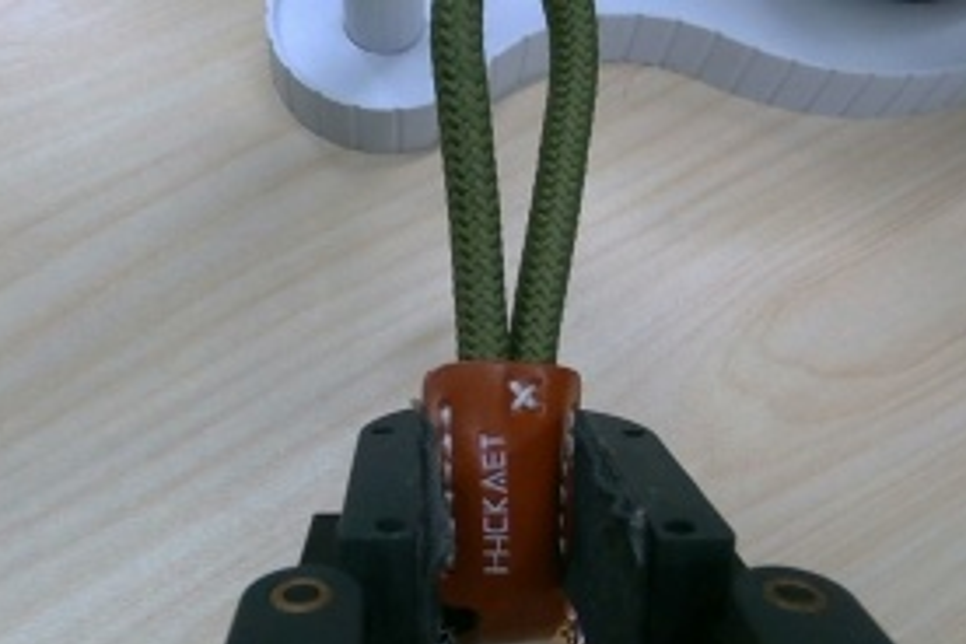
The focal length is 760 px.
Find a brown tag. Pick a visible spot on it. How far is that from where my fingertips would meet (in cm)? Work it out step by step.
Where the fingertips would meet: pixel (505, 470), depth ≈ 11.4 cm
Brown tag: pixel (498, 404), depth ≈ 8.7 cm
Forward = object depth - fingertip depth = 8.7 - 11.4 = -2.7 cm
Right of the fingertips ≈ -0.3 cm
Down from the fingertips ≈ -0.9 cm
Straight-line distance = √(forward² + right² + down²) = √((-2.7)² + (-0.3)² + (-0.9)²) = 2.9 cm
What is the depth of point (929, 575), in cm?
17.0
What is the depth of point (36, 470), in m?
0.163
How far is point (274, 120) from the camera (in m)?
0.193
